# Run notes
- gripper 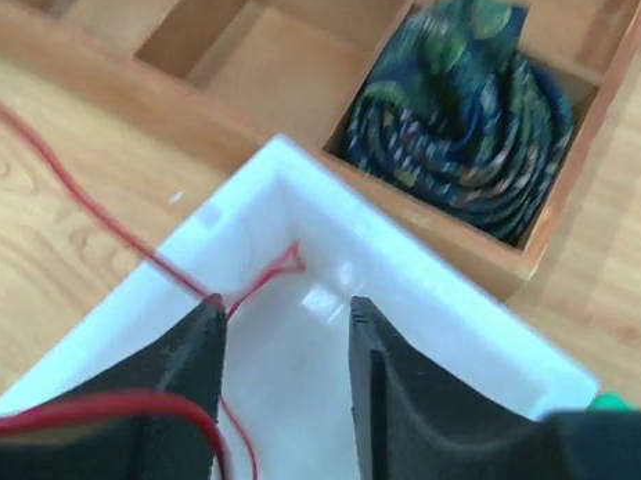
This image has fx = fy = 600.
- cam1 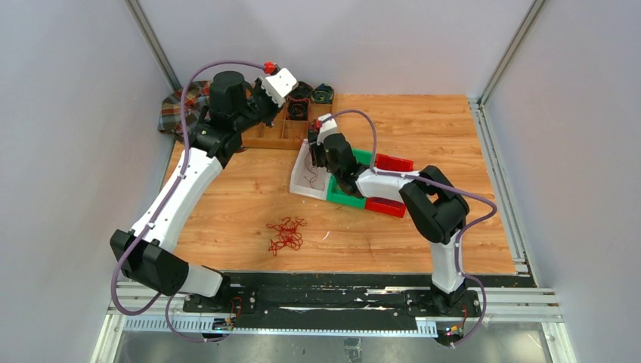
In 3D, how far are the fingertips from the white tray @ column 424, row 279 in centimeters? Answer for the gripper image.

4.5 centimetres

